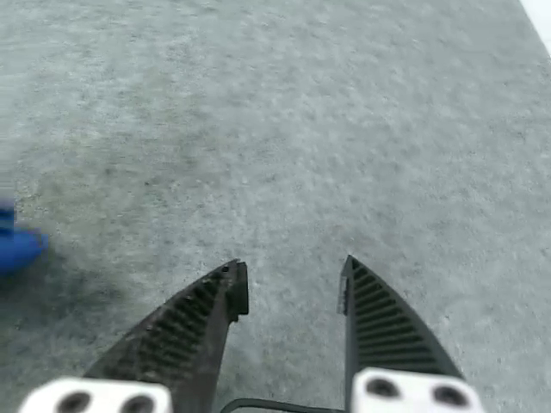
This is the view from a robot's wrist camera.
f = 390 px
Pixel <547, 303> vs pixel <458, 395>: how much deeper into the scene is the first?
(a) 13.2cm
(b) 24.4cm
b

Can you tell me whether pixel <241, 237> or pixel <332, 82> is closer to the camera?
(a) pixel <241, 237>
(b) pixel <332, 82>
a

In three-dimensional space, how far apart are pixel <547, 303> and pixel <44, 175>?
(a) 61.7cm
(b) 40.1cm
b

i need the depth for pixel <117, 64>
(a) 32.1cm
(b) 17.1cm
a

Estimate the real-world distance between pixel <241, 237> and pixel <332, 82>.
(a) 10.8cm
(b) 27.0cm
(c) 17.1cm
c

Report the depth value at pixel <411, 267>.
(a) 43.7cm
(b) 30.7cm
b

How far would I have to move to get from pixel <117, 64> to pixel <411, 267> in a straight line?
(a) 9.3cm
(b) 28.6cm
(c) 16.3cm
b

Distance of pixel <44, 175> from the lens?
(a) 42.1cm
(b) 96.9cm
(c) 63.9cm
(d) 27.8cm
d

